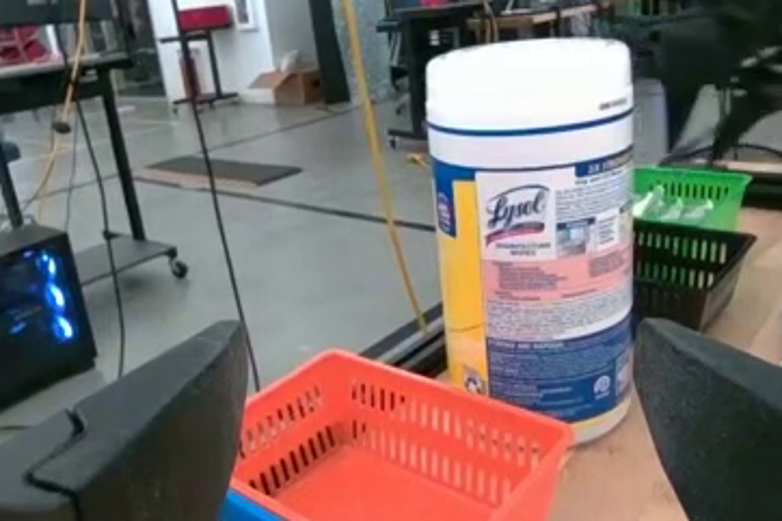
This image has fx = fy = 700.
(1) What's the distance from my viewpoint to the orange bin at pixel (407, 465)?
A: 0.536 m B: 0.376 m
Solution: B
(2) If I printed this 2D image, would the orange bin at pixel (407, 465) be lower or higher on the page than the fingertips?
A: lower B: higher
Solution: A
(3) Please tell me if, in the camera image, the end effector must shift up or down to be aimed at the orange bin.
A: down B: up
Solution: A
